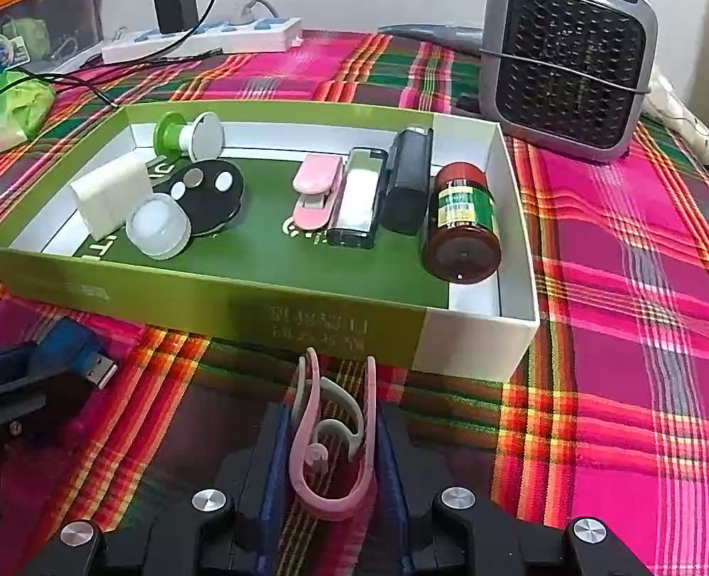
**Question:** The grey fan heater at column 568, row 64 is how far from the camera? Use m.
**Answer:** around 0.225 meters

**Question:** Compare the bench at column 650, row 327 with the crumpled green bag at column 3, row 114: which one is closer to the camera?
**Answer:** the bench

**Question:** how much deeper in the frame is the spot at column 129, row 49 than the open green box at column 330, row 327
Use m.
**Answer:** around 0.281 meters

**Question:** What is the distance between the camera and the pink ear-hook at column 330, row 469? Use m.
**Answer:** around 0.117 meters

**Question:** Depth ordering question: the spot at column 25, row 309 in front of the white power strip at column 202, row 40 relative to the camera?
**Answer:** yes

